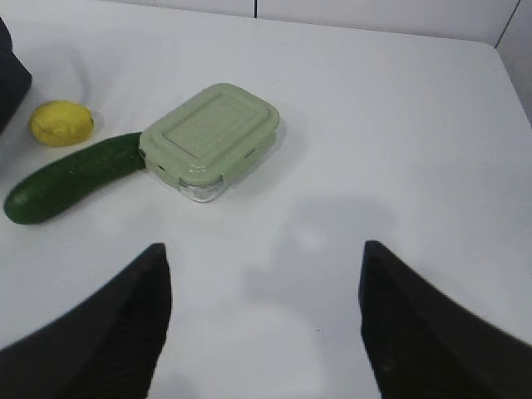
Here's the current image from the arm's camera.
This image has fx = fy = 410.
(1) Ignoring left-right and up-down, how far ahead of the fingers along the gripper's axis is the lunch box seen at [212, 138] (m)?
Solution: 0.30 m.
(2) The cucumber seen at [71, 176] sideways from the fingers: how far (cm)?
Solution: Left by 18 cm.
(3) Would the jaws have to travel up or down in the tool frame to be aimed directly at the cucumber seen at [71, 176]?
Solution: Down.
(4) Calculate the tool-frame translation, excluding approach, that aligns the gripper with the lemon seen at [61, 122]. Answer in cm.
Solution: Left by 22 cm and down by 5 cm.
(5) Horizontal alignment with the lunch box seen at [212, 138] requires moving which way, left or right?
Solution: Left.
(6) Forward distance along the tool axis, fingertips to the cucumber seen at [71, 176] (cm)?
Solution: 28 cm.
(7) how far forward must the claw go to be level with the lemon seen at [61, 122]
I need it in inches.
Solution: 14 in.
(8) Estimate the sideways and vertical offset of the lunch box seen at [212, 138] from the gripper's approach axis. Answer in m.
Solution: Left by 0.05 m and down by 0.05 m.
